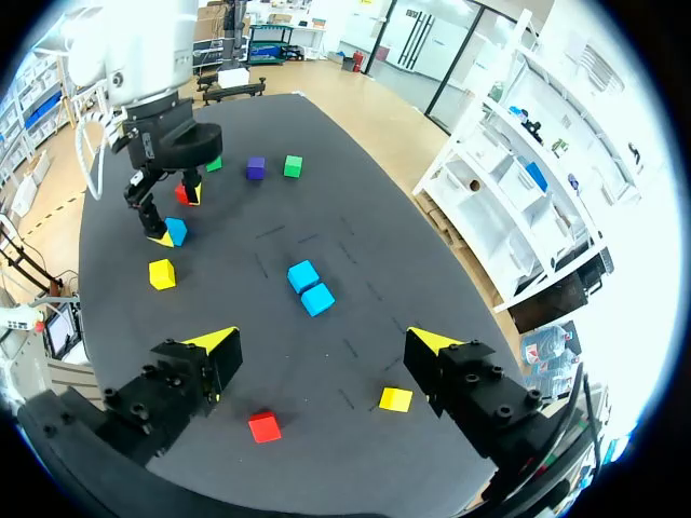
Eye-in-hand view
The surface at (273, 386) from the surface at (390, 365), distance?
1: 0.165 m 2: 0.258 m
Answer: 1
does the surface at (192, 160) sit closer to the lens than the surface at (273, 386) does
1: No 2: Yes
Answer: 2
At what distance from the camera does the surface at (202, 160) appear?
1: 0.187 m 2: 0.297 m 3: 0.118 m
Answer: 1
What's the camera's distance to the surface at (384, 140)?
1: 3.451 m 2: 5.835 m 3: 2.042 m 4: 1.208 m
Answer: 3
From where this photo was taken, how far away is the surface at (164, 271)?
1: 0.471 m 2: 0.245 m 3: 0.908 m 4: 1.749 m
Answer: 2
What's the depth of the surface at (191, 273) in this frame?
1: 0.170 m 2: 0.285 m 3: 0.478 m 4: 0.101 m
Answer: 2
